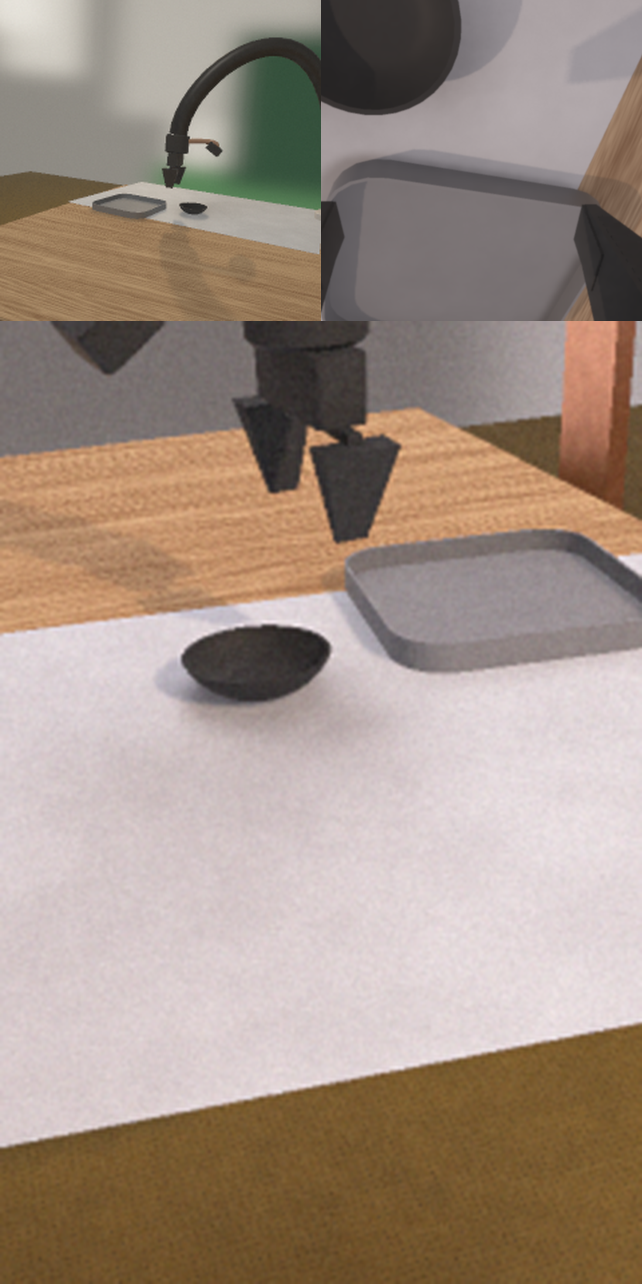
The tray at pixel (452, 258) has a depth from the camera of 262 millimetres.
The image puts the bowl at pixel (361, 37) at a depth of 170 millimetres.
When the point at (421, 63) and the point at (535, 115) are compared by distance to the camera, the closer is the point at (421, 63).
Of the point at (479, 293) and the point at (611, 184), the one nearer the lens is the point at (611, 184).
